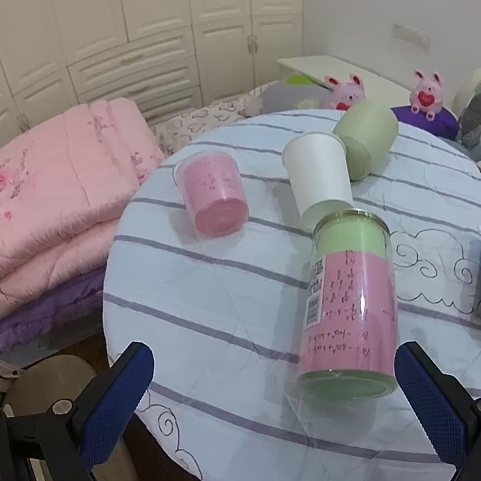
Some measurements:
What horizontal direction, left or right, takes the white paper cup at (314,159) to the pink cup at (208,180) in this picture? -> left
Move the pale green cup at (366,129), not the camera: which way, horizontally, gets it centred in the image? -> left
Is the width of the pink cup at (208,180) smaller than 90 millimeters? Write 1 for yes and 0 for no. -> 1
